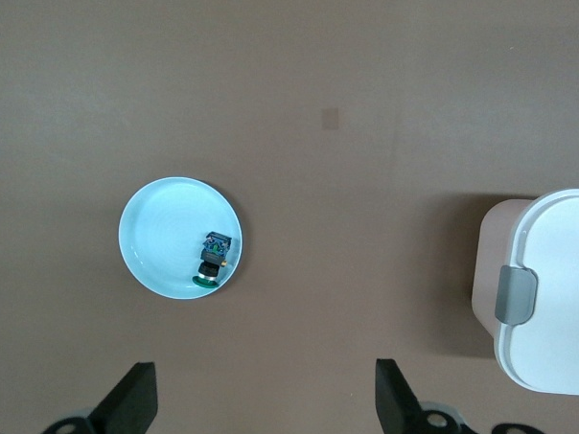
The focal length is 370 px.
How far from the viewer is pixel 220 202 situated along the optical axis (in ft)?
1.794

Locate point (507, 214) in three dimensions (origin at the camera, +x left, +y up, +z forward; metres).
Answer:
(-0.269, 0.004, 0.454)

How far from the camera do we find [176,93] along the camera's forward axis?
1.752 ft

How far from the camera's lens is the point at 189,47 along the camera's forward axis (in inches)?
20.65

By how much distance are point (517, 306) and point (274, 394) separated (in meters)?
0.386

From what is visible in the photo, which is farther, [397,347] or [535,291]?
[397,347]

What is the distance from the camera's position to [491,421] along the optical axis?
58.4cm

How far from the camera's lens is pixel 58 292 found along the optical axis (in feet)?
1.919

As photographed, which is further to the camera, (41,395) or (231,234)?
(41,395)

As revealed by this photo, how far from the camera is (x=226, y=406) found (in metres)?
0.601

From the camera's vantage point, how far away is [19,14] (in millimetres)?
530

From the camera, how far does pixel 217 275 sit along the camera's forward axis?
0.552 meters

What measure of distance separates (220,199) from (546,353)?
44.8cm

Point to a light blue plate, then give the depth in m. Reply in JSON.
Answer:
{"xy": [164, 231], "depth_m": 0.559}

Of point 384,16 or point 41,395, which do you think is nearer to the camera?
point 384,16

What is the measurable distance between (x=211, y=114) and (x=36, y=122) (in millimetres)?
261

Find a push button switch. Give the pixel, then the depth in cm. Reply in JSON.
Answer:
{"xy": [212, 258], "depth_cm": 53.4}

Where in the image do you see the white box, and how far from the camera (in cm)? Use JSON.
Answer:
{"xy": [558, 299], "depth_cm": 40.0}

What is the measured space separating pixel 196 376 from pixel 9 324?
0.315 m

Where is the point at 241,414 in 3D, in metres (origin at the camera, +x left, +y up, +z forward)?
(0.080, -0.326, 0.602)
